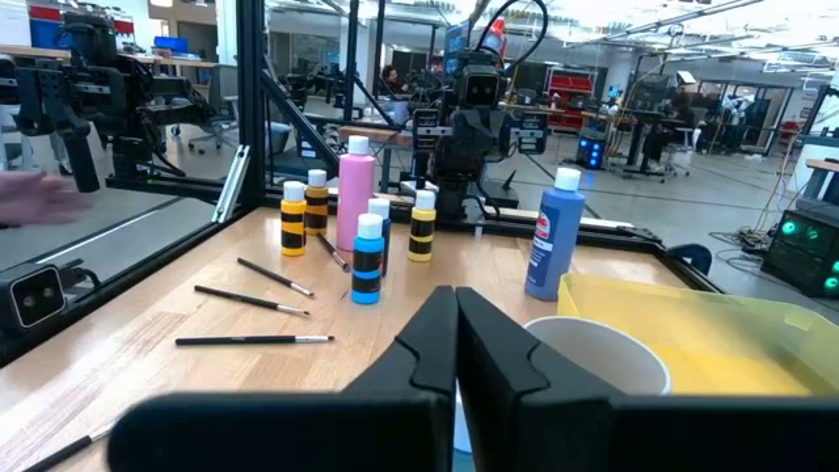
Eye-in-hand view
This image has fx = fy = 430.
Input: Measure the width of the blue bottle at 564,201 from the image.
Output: 1.9in
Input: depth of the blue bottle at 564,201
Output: 19.7in
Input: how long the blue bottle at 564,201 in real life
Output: 6.4in
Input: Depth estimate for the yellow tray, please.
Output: 17.5in
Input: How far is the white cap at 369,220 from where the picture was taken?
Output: 18.2in
